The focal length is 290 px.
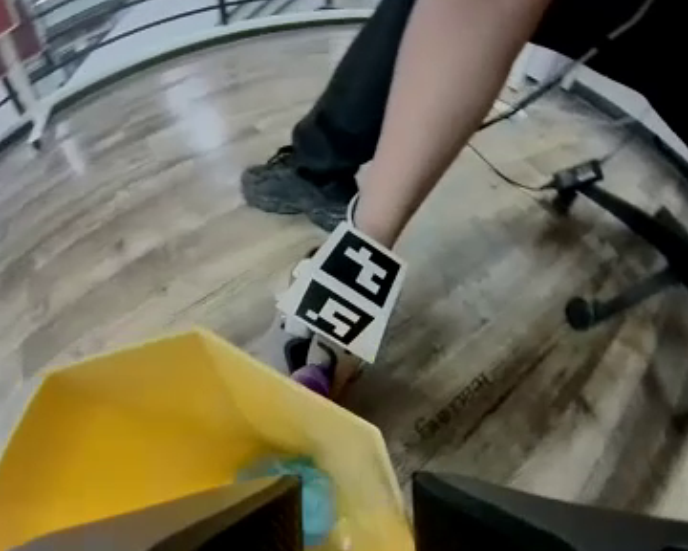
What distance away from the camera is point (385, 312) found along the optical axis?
0.194 m

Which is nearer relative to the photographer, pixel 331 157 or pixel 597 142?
pixel 331 157

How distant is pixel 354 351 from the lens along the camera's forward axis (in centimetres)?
23.0

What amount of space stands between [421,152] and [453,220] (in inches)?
15.51

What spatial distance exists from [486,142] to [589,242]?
43.4 cm

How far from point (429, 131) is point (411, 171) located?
0.119 ft

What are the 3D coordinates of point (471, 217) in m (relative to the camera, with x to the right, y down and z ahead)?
(0.274, -0.135, 0.608)

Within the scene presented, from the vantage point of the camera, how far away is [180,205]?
24.66 inches

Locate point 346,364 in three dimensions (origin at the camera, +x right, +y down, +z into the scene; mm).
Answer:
(2, 90, 285)

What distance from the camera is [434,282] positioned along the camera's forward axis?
497mm

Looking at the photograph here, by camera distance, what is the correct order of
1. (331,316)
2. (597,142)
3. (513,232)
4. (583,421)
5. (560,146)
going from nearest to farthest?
(331,316) → (583,421) → (513,232) → (560,146) → (597,142)

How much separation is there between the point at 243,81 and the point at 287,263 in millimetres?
1069

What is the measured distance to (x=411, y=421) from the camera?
0.353 m

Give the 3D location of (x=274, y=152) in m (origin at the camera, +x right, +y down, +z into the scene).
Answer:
(-0.182, -0.328, 0.754)

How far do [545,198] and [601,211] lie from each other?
8.38 inches

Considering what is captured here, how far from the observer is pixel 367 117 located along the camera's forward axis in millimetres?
412

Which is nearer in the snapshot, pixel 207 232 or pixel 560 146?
pixel 207 232

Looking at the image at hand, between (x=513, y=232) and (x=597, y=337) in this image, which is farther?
(x=513, y=232)

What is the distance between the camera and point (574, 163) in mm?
845

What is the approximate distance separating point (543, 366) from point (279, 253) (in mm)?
503

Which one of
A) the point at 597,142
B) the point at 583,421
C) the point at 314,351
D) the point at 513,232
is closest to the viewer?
the point at 314,351

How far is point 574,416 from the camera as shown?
349 mm

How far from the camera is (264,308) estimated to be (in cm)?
46.2
